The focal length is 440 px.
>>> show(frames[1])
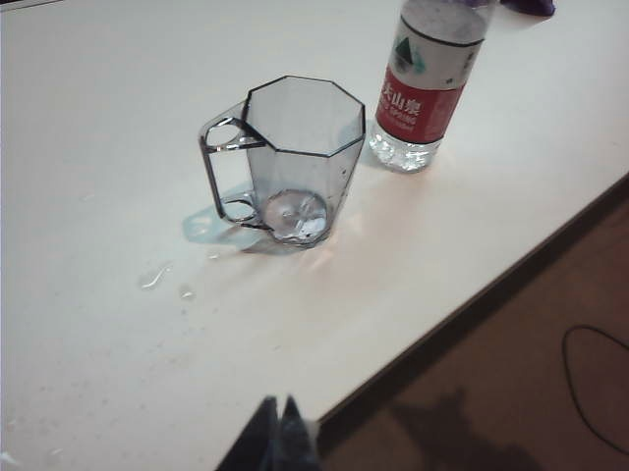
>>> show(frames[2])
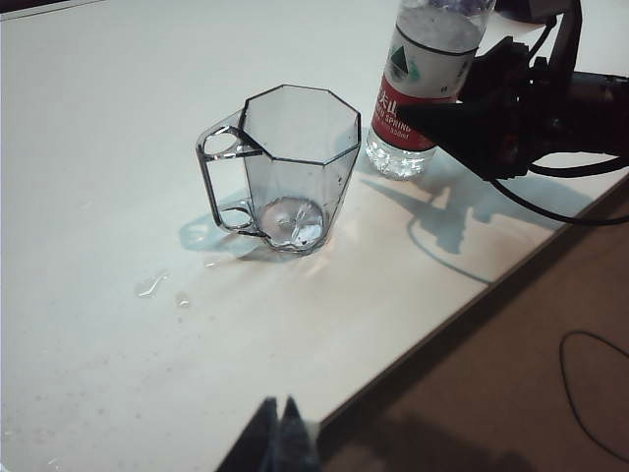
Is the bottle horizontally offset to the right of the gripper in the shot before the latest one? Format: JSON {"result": true}
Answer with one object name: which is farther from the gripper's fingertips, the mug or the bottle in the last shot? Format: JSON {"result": "bottle"}
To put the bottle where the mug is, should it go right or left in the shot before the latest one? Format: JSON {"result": "left"}
